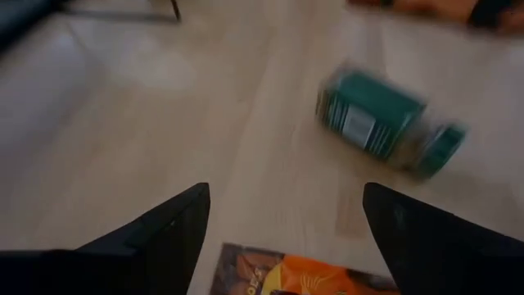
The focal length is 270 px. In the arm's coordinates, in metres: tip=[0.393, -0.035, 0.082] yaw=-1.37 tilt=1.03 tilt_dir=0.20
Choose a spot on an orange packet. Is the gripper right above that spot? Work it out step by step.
Orange packet: pixel (303, 274)
Spot straight below the gripper: (281, 256)
Gap right in the image ≈ 0.013 m
Gap up in the image ≈ -0.012 m
Image right, in the arm's axes = (cos(yaw), sin(yaw)) = (cos(-1.37), sin(-1.37)) = (0.199, -0.980)
Image up, in the arm's axes = (-sin(yaw), cos(yaw)) = (0.980, 0.199)
Move = gap right · image right + gap up · image up = 0.013 · (0.199, -0.980) + (-0.012) · (0.980, 0.199) = (-0.009, -0.015) m
New position = tip + move = (0.393, -0.035) + (-0.009, -0.015) = (0.384, -0.050) m
Length of the move = √((-0.009)² + (-0.015)²) = 0.017 m
Lined up (within 0.02 m)? 0.017 < 0.02, so yes
